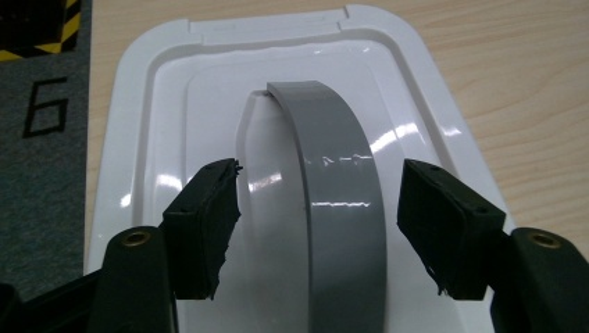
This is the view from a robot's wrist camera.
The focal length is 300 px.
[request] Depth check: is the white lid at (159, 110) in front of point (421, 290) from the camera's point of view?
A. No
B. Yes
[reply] A
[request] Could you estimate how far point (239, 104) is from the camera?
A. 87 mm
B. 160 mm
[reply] B
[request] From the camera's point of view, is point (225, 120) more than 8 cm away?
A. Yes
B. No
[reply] A
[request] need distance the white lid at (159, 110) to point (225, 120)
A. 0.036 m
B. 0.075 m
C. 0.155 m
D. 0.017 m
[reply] A
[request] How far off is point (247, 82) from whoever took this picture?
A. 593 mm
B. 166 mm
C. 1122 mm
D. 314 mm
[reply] B
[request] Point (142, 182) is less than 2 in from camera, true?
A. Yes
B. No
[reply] B
